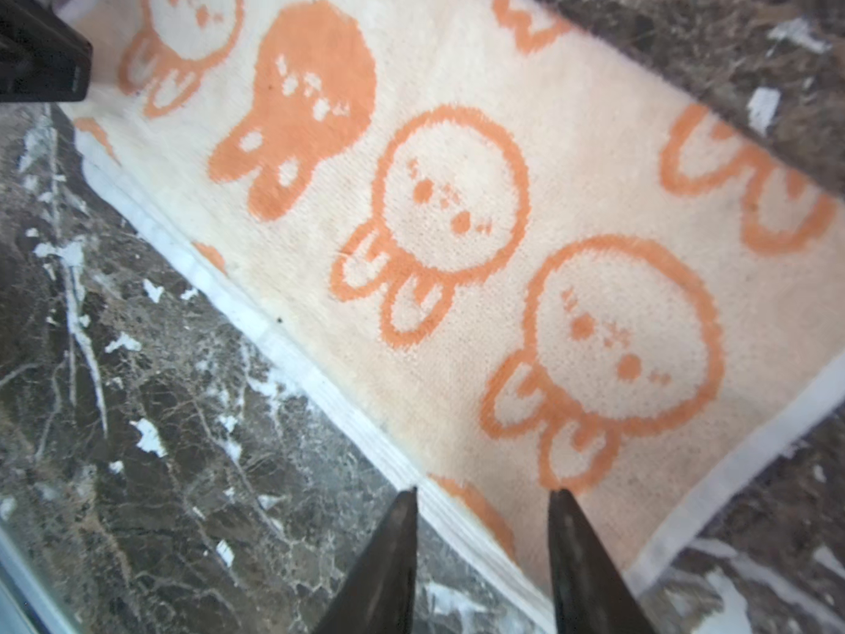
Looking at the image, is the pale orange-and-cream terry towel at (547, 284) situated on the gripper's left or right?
right
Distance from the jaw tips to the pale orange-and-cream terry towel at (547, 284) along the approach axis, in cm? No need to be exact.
~4 cm
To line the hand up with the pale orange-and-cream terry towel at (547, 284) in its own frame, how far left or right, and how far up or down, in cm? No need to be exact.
right: 2 cm; up: 4 cm
